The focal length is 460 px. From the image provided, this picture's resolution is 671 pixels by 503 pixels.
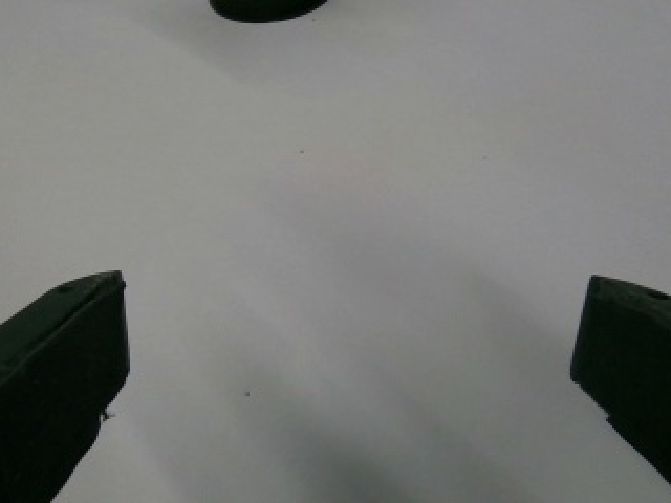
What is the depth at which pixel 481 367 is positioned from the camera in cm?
14.2

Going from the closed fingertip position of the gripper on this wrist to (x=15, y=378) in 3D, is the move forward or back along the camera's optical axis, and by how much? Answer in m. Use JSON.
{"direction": "back", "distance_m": 0.059}

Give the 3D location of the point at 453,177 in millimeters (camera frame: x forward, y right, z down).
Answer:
(189, 48, -30)

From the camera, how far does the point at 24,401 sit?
55 mm

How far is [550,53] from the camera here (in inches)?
9.22

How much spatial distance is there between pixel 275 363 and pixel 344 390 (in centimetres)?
2.4

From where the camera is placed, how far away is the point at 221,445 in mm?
133

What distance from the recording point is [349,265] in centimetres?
16.7

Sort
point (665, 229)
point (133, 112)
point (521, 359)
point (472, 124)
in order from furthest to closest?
point (133, 112)
point (472, 124)
point (665, 229)
point (521, 359)

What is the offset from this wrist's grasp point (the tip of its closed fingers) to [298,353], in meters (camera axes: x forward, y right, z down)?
(0.036, -0.013, 0.027)

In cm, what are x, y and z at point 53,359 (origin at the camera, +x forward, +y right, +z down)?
(6.1, -4.0, 1.5)

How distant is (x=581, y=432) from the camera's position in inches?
5.10

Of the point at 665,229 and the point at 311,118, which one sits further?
the point at 311,118

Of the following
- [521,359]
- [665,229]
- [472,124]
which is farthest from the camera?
[472,124]

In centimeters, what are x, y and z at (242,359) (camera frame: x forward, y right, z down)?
(14.9, -3.1, 3.6)

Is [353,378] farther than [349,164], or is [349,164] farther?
[349,164]

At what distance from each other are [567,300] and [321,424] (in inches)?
3.49

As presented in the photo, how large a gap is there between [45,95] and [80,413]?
247mm

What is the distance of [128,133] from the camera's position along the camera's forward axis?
22.1 cm

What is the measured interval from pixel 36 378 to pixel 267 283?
10.9 centimetres

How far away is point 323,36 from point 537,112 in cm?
12.4

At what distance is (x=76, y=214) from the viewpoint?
191 mm

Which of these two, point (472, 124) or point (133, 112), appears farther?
point (133, 112)

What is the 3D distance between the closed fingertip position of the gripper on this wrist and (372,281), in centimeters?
5.1

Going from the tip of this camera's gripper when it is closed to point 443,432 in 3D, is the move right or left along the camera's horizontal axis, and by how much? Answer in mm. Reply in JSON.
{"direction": "right", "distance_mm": 30}

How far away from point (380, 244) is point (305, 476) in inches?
3.29

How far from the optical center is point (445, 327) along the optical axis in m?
0.150
